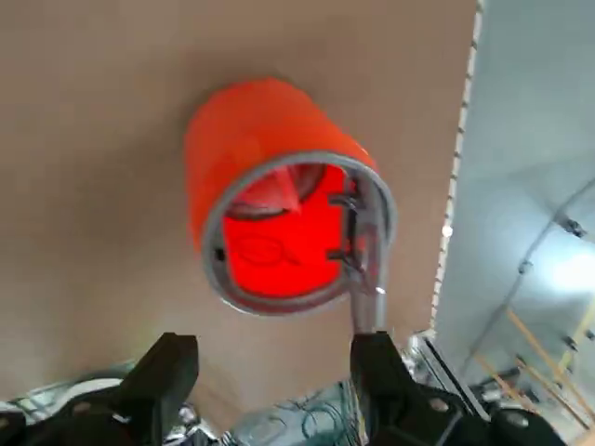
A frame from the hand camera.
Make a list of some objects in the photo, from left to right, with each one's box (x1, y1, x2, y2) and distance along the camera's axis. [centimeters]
orange cylindrical container: [185, 78, 390, 312], 28.9 cm
wooden stick: [507, 308, 595, 421], 236.5 cm
wooden stick: [515, 358, 589, 430], 269.6 cm

